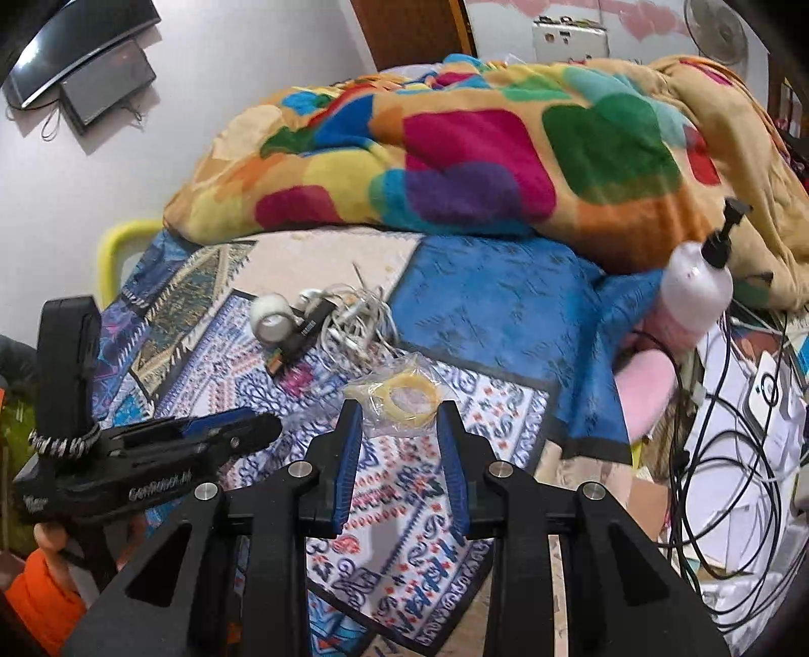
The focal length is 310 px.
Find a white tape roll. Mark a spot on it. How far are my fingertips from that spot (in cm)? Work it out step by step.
Where the fingertips would meet: pixel (397, 420), depth ≈ 12.9 cm
White tape roll: pixel (271, 313), depth ≈ 23.0 cm
Forward = object depth - fingertip depth = 23.0 - 12.9 = 10.1 cm
Right of the fingertips ≈ -9.8 cm
Down from the fingertips ≈ -5.3 cm
Total distance = √(forward² + right² + down²) = √(10.1² + (-9.8)² + (-5.3)²) = 15.0 cm
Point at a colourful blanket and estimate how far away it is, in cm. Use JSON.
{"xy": [619, 160], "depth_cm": 20.6}
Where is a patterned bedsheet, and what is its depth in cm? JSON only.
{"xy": [397, 584], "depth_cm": 13.2}
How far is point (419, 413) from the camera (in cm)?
13.0
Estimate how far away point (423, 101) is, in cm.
29.8
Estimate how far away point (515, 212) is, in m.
0.254
